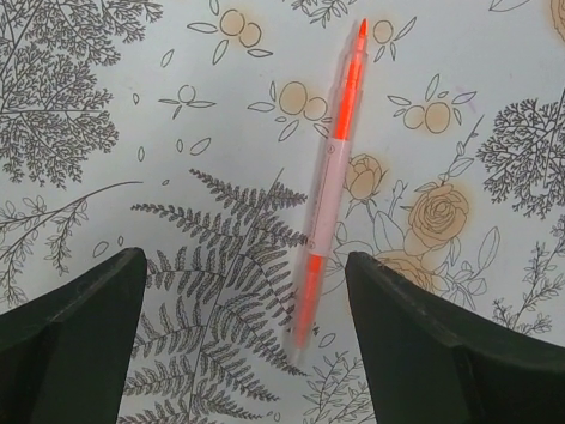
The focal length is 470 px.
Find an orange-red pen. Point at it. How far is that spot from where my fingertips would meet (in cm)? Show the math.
Where the fingertips would meet: at (244, 260), depth ≈ 14.9 cm
Orange-red pen: at (339, 141), depth ≈ 18.3 cm
Forward = object depth - fingertip depth = 18.3 - 14.9 = 3.4 cm
Right of the fingertips ≈ 3.7 cm
Down from the fingertips ≈ -4.2 cm
Total distance = √(forward² + right² + down²) = √(3.4² + 3.7² + (-4.2)²) = 6.5 cm
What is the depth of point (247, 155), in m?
0.190
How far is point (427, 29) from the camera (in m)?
0.183
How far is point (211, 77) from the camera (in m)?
0.180
